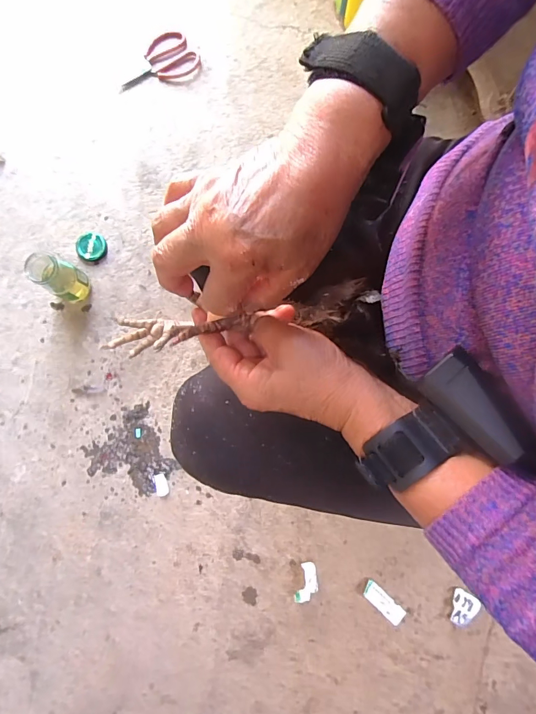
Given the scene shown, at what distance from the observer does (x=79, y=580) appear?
2.225 feet

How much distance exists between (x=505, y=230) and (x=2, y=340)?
0.791 metres

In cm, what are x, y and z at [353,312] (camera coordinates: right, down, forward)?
(7.3, -3.8, 33.9)

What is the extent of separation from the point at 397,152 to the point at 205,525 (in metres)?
0.657

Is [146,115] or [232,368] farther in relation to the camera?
[146,115]

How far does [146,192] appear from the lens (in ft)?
2.546

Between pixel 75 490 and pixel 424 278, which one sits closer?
pixel 424 278

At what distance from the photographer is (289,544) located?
0.708 meters

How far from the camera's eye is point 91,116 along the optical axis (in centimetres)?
77.7

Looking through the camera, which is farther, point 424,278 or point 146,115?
point 146,115

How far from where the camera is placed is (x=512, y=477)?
0.227 metres

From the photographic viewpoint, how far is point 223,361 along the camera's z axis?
0.921 feet

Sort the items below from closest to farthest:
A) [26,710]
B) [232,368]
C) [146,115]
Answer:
[232,368]
[26,710]
[146,115]

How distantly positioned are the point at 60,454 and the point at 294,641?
1.736 feet

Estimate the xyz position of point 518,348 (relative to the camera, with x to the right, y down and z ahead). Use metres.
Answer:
(0.131, -0.004, 0.205)

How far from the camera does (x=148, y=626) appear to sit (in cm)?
67.4

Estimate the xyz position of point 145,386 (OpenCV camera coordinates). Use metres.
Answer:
(-0.226, 0.054, 0.721)

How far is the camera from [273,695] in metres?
0.681

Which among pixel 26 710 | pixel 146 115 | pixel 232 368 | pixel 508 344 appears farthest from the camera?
pixel 146 115

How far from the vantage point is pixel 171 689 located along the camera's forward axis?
2.189ft

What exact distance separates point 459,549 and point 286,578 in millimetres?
564

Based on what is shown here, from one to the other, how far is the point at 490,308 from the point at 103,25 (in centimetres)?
94.8

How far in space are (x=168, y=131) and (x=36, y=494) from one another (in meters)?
0.727
